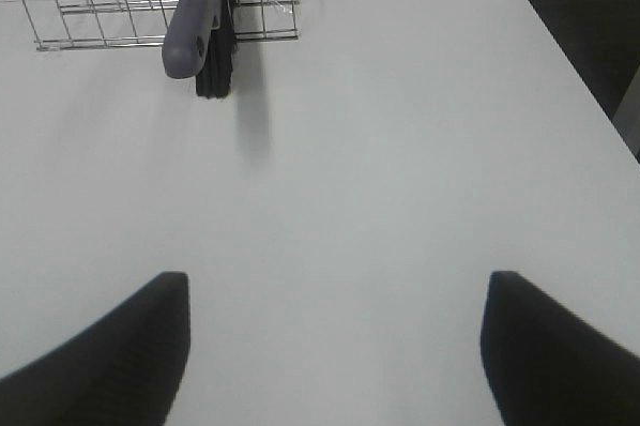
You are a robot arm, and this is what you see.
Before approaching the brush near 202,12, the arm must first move 10 cm left and 4 cm up.
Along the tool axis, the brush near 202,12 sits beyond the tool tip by 36 cm.
